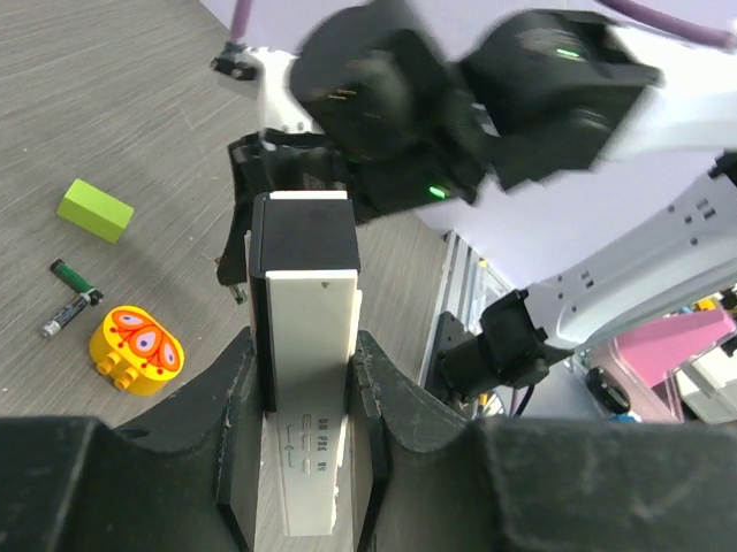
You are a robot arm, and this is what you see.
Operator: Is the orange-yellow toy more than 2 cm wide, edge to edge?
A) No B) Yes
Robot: B
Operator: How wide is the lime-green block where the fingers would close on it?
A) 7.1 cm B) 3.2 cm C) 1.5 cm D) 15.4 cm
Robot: B
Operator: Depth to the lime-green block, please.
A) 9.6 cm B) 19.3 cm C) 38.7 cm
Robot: C
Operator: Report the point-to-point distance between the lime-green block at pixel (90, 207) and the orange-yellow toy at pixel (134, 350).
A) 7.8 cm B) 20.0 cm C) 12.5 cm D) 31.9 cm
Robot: C
